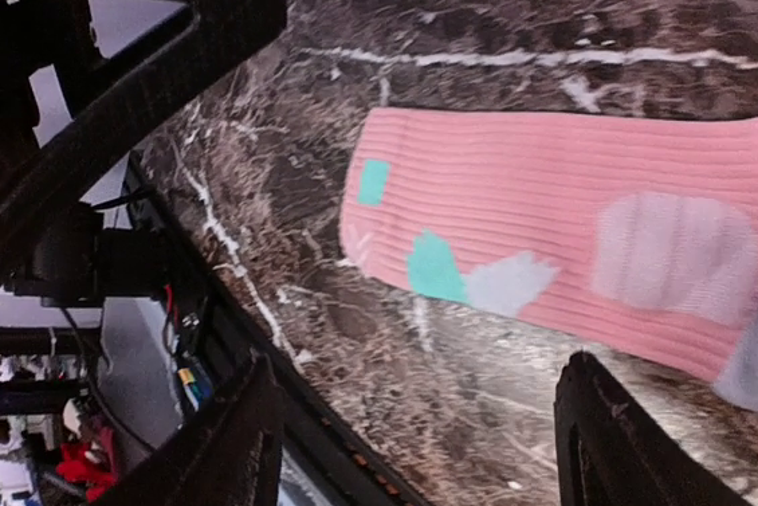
Measured from the fingertips, the ribbed pink fabric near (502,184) is 11.3 cm away.
Lining my fingers up with the sock takes a sideways move of 8.7 cm to the right.
The camera sees the sock at a depth of 13.3 cm.
